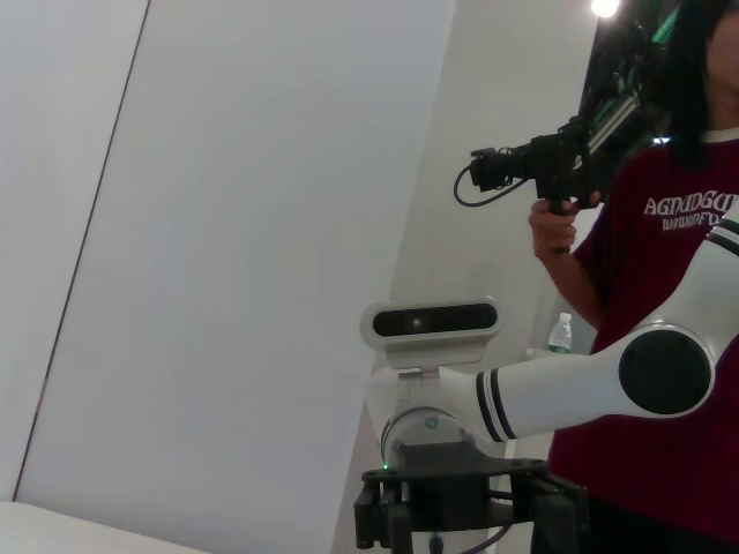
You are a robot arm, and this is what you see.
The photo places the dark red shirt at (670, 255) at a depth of one hundred eight centimetres.
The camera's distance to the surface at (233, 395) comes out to ninety centimetres.
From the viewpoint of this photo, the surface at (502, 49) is two hundred seven centimetres away.
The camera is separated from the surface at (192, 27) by ninety-three centimetres.
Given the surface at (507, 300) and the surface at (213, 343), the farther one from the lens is the surface at (507, 300).
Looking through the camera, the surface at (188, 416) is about eighty-nine centimetres away.
